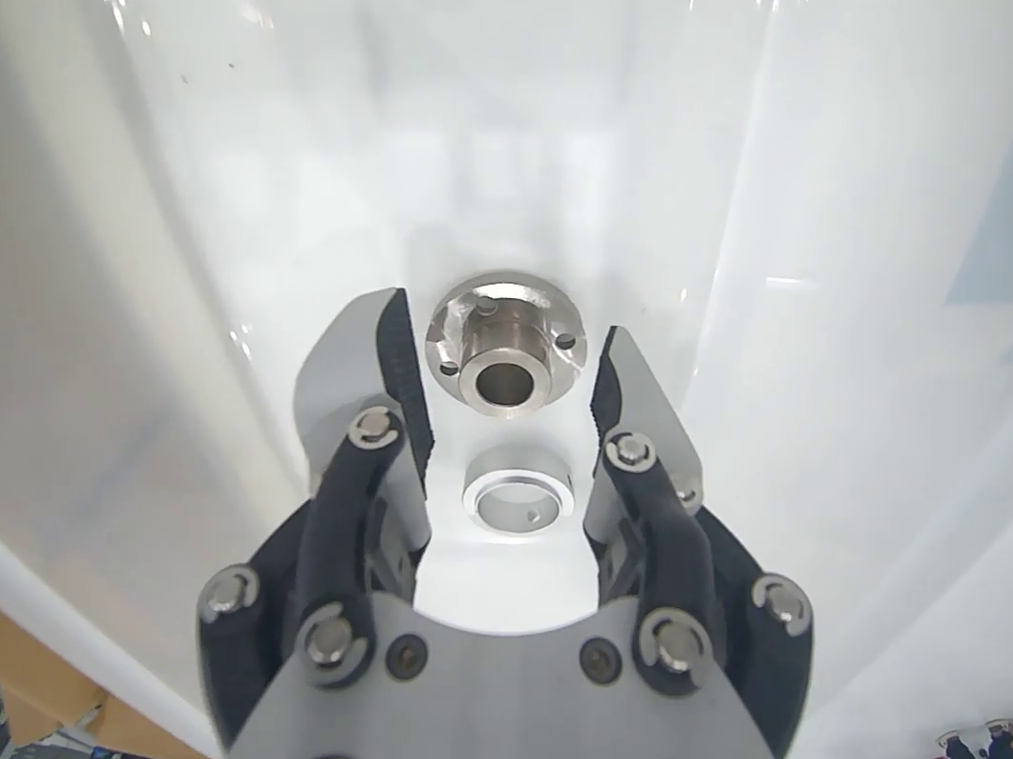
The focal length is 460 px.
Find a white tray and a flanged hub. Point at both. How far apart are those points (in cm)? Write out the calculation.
White tray: pixel (195, 211), depth ≈ 14.4 cm
Flanged hub: pixel (506, 357), depth ≈ 13.9 cm
Offset in the image plane ≈ 11.1 cm
Depth offset = 14.4 - 13.9 = 0.5 cm
Straight-line distance = sqrt(offset in the image plane^2 + depth offset^2) = sqrt(11.1^2 + 0.5^2) = 11.1 cm
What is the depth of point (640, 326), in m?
0.16
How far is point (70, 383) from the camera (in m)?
0.14
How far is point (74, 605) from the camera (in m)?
0.11
